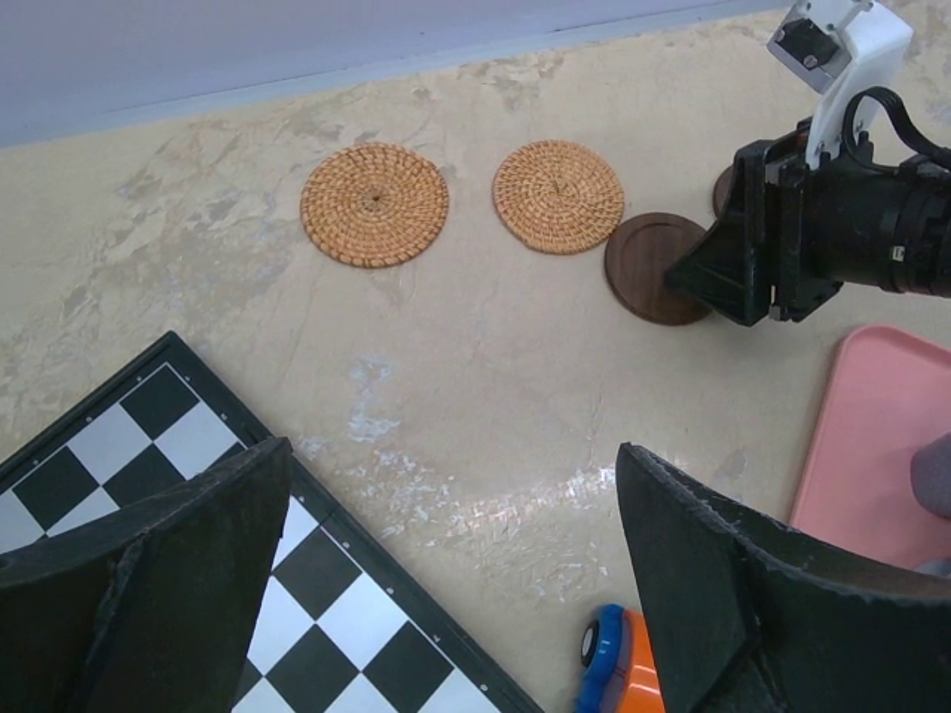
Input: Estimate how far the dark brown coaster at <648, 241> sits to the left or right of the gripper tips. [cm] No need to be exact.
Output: 13 cm right to line up with the dark brown coaster at <648, 241>.
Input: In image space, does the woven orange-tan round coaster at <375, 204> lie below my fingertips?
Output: No.
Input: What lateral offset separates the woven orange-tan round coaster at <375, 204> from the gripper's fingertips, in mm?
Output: Roughly 70 mm left.
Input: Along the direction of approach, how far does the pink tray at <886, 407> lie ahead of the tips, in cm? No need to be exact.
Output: I'd say 15 cm.
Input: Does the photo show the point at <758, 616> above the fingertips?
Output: No.
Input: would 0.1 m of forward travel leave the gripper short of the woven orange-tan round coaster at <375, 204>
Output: Yes.
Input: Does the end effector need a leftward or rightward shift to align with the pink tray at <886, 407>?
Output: Right.
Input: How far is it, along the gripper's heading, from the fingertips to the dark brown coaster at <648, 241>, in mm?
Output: Still 265 mm.
